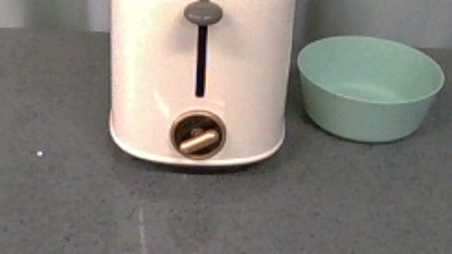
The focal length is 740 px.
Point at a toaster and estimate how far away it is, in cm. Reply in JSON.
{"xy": [201, 10], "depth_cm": 45.2}
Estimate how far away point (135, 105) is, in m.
0.524
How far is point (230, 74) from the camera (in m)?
0.496
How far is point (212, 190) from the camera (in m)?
0.536
